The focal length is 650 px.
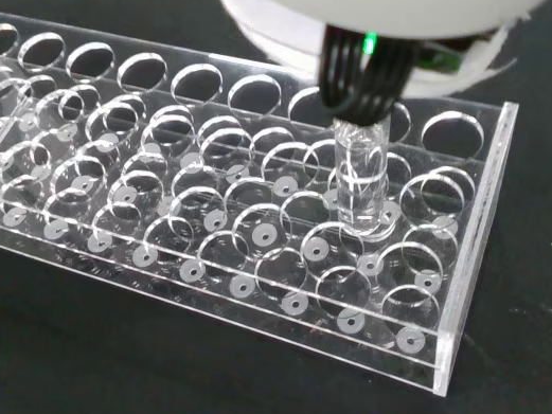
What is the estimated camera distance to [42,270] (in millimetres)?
295

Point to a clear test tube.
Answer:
[360,176]

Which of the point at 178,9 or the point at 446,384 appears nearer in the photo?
the point at 446,384

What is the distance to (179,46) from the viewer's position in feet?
1.134

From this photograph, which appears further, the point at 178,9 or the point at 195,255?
the point at 178,9

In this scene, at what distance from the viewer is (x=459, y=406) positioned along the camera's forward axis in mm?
236

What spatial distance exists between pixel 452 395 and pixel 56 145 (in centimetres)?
19.6

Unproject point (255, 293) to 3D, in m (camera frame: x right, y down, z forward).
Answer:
(-0.008, 0.036, 0.268)

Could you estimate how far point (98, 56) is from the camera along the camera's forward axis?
11.39 inches

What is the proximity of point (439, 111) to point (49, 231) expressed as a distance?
18.4 cm

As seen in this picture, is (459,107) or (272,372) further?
(272,372)

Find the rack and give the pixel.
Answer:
[215, 222]

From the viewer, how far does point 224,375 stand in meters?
0.257

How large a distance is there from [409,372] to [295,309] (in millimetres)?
50

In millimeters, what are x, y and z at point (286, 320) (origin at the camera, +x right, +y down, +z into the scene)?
(4, 46, 261)

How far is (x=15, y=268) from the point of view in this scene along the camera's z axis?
0.979ft

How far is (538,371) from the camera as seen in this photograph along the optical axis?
0.236 metres

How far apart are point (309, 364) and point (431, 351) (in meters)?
0.047

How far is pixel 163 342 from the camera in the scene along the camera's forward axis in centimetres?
26.8
